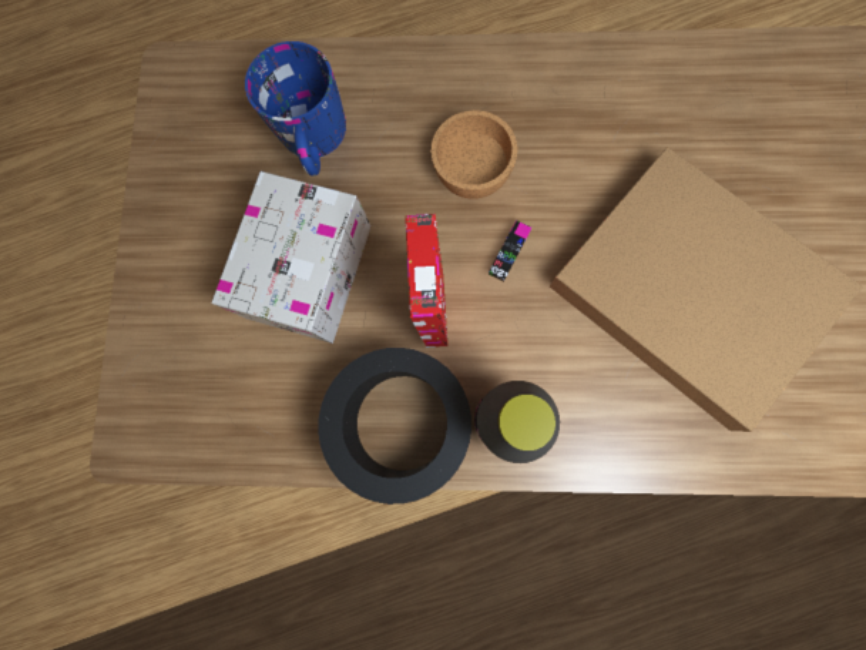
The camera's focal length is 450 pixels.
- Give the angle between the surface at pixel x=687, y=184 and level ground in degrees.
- 0°
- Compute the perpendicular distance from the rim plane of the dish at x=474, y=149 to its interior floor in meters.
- 0.021 meters
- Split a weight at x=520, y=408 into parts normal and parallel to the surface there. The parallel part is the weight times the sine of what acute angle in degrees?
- 0°
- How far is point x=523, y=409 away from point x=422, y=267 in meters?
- 0.100 meters
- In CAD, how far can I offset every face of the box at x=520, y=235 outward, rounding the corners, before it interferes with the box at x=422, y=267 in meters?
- 0.038 meters
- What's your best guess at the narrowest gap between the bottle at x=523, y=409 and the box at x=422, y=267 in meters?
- 0.051 meters
